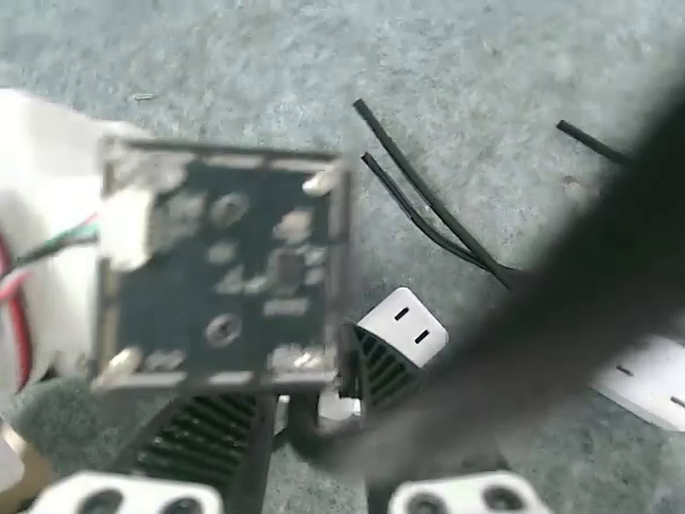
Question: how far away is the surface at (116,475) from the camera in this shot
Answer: Around 0.075 metres

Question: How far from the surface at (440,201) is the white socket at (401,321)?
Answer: Around 0.060 metres

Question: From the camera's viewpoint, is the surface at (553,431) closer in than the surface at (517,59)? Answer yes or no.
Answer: Yes

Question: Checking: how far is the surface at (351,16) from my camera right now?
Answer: Around 0.251 metres

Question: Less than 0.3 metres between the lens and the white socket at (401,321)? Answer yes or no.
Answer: Yes

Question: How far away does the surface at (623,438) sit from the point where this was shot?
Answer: Around 0.200 metres

